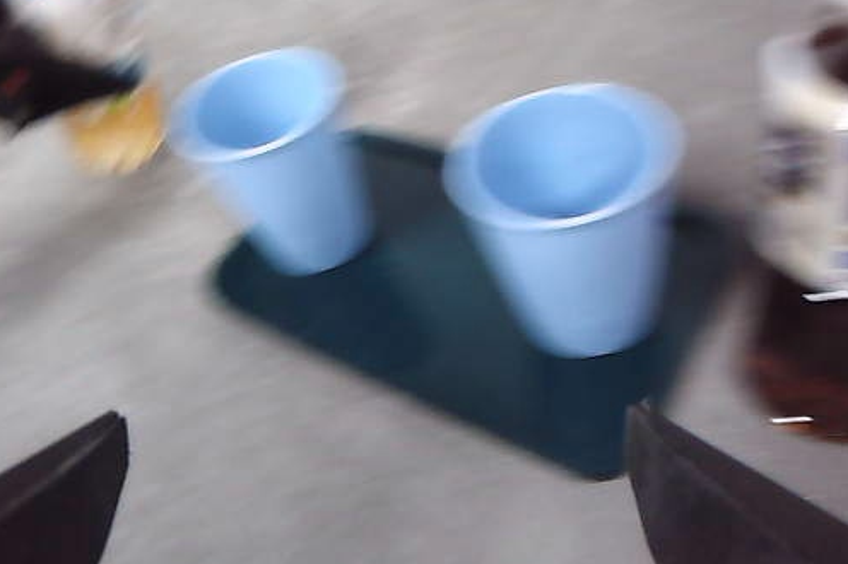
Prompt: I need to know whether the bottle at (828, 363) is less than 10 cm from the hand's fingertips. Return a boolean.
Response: false

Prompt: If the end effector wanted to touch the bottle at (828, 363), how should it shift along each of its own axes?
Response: right by 16.6 cm; down by 7.0 cm; forward by 14.6 cm

